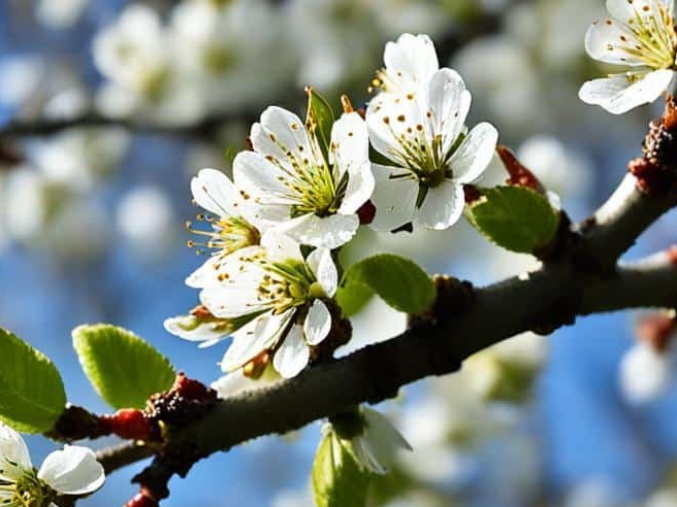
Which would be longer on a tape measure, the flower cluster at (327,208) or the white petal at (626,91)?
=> the flower cluster
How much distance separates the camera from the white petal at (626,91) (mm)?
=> 238 millimeters
